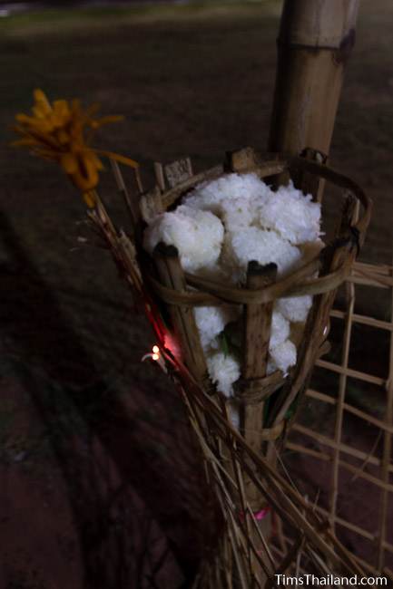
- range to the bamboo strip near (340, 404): 27.3 in
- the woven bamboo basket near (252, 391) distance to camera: 21.0 in
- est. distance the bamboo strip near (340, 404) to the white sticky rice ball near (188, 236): 10.8 in
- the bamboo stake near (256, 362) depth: 20.4 in
